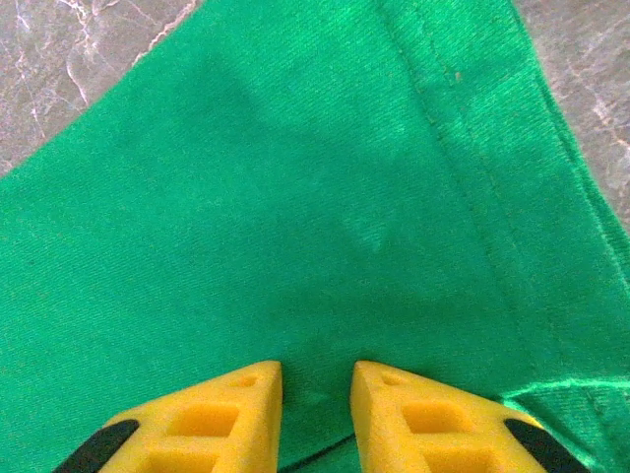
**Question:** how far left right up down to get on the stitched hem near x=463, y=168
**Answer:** 3.0 centimeters to the right, 5.0 centimeters up

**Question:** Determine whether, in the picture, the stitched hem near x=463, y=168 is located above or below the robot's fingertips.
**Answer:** above

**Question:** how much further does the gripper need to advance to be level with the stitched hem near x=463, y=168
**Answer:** about 1.0 centimeters

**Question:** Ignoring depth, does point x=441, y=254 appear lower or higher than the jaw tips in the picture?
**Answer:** higher

